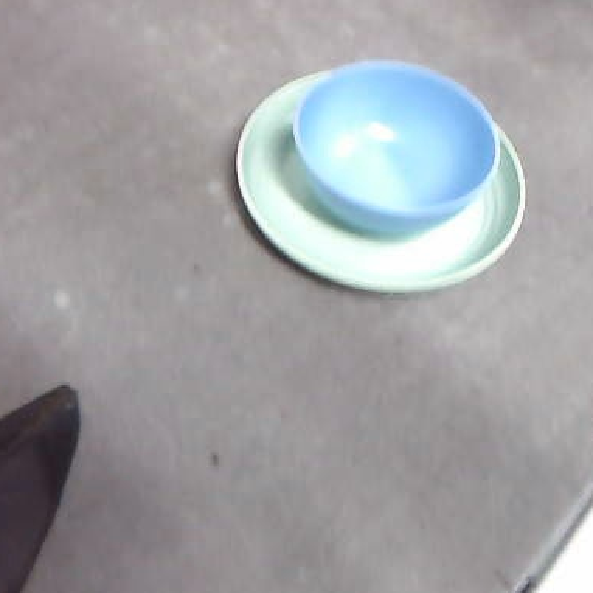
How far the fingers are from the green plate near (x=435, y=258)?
Around 35.7 cm, I'd say.
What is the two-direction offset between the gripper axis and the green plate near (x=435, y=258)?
It's 6.2 cm right and 11.2 cm down in the gripper's frame.
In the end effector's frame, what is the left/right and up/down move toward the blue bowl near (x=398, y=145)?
The alignment correction needed for the blue bowl near (x=398, y=145) in the gripper's frame is 4.0 cm right and 5.2 cm down.
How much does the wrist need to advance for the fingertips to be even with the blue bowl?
The blue bowl is 40.9 cm ahead.
